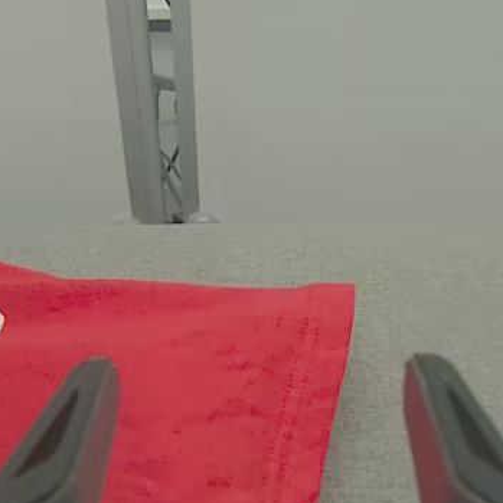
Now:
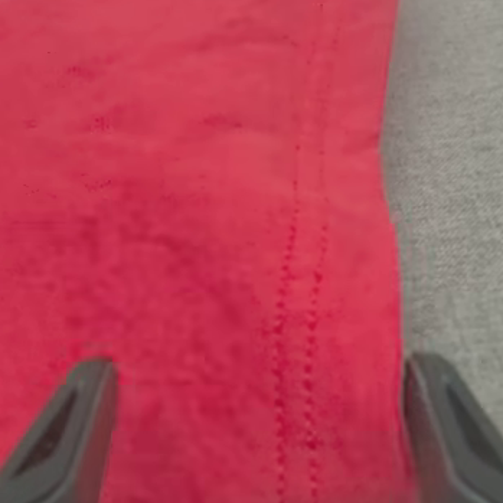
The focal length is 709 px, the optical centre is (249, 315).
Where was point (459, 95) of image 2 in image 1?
[373, 453]
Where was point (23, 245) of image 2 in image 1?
out of view
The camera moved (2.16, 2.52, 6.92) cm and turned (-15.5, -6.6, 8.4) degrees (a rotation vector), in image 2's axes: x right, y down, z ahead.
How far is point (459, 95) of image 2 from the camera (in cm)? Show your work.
Match in image 1: (373, 453)
Lens distortion: small
Without the rotation = (373, 453) rotated by (15.5, 6.6, -8.4) degrees = (463, 235)
Shift in y = 235 − 95 = 140 px
Pixels from centre = 235 − 315 = -80 px
Depth = (focal length × move down − pixels from centre × move ahead) / shift = (709 × 2.52 − (-80) × 6.92) / 140 = (1786.68 − (-553.6)) / 140 = 2340.28 / 140 = 16.7 cm
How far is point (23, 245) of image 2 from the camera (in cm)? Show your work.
Match in image 1: out of view, so can't triangulate
Depth by eye ≈ 13.3 cm
